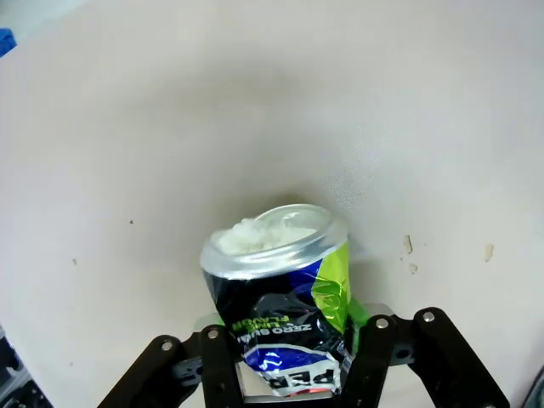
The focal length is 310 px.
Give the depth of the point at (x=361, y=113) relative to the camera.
Approximately 137 mm
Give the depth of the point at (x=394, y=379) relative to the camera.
Approximately 178 mm
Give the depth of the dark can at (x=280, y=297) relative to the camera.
Approximately 104 mm
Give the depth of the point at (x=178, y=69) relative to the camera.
Approximately 133 mm
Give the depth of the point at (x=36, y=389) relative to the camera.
Approximately 197 mm
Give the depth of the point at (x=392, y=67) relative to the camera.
Approximately 131 mm
